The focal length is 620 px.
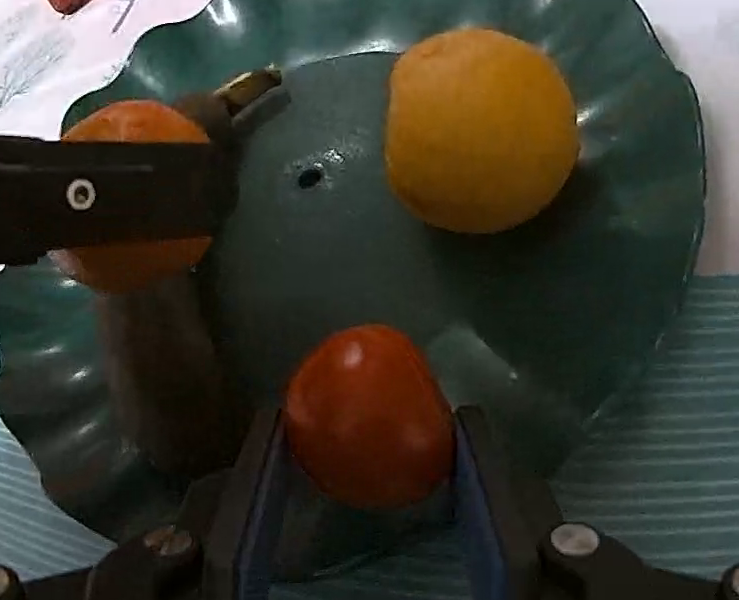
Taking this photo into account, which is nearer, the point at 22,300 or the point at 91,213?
the point at 91,213

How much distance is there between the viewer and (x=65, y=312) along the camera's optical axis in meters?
0.195

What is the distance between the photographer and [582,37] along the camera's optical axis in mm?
176

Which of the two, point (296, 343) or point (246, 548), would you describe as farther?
point (296, 343)

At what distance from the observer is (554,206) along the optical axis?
16.1 centimetres

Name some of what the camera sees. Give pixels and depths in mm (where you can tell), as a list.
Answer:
- blackened banana (155,378): 148 mm
- red tomato (369,416): 106 mm
- orange tangerine (134,254)
- yellow-orange citrus fruit (480,130): 135 mm

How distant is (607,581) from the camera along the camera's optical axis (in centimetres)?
6.9

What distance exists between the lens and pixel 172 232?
10.8cm

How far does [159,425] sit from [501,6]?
0.586 feet

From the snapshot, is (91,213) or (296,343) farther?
(296,343)

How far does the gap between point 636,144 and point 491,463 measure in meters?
0.102

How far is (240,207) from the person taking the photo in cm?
20.1

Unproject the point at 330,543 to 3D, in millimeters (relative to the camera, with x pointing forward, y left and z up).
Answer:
(122, 8, -52)

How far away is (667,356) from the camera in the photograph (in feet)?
0.463

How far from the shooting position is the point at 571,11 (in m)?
0.180

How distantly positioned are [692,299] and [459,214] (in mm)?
67

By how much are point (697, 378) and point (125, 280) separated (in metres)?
0.135

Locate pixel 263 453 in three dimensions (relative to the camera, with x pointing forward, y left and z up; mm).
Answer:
(102, 18, -27)
